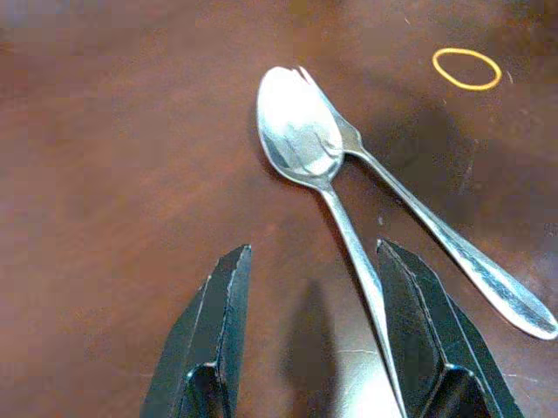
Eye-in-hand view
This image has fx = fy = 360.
depth difference (the spot at (361, 80) farther than the spoon at (300, 136)) (centimeters) = 4
camera proximity the spot at (216, 77) vs the spot at (495, 197) = spot at (495, 197)
the spot at (221, 241) range from camera (centimeters) = 16
nearer of the spot at (473, 166) and the spot at (64, 402) = spot at (64, 402)
the spot at (200, 266) distance from lens (centimeters) = 15
